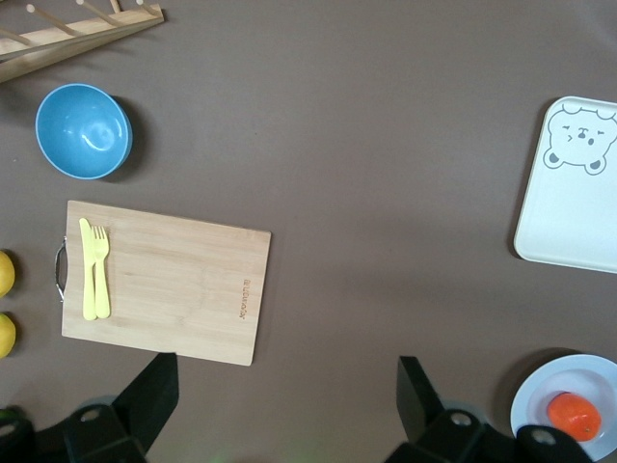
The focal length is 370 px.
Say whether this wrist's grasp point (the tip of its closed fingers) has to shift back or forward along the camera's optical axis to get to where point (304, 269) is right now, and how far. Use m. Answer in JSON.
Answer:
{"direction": "forward", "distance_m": 0.467}

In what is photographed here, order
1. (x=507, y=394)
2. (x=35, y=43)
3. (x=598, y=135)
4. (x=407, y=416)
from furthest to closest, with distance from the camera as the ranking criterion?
(x=507, y=394)
(x=598, y=135)
(x=35, y=43)
(x=407, y=416)

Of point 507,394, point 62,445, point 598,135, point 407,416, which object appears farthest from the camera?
point 507,394

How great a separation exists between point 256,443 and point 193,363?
0.19 metres

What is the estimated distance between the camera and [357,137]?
596 mm

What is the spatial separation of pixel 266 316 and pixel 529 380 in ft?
1.56

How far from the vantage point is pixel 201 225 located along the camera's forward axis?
1.980 ft

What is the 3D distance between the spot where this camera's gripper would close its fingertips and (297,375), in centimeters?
53.4

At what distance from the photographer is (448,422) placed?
105 mm

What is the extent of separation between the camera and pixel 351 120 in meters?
0.59

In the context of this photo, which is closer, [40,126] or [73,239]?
[40,126]

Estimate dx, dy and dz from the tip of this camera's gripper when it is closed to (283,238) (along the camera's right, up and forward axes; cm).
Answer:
(-3.5, 5.7, 45.7)

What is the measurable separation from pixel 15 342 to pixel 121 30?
0.55 meters

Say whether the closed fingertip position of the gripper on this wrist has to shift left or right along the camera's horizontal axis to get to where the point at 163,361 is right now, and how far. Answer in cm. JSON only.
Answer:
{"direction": "left", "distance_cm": 4.5}

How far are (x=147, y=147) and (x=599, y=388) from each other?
884 millimetres

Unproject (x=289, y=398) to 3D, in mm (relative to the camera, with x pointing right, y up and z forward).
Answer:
(-39, -294, 672)

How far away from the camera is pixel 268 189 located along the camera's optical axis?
607mm

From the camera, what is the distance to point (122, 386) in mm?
663

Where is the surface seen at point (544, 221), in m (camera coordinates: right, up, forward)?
(0.388, 0.024, 0.619)

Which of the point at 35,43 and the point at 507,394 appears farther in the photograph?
the point at 507,394

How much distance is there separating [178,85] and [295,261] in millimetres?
335

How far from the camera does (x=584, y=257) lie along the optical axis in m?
0.63

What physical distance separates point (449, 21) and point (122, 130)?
20.76 inches

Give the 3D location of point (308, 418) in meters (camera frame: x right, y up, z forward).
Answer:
(-0.006, -0.333, 0.679)

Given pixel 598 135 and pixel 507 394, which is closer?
pixel 598 135

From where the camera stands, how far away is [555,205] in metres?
0.61

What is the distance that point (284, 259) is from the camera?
2.058ft
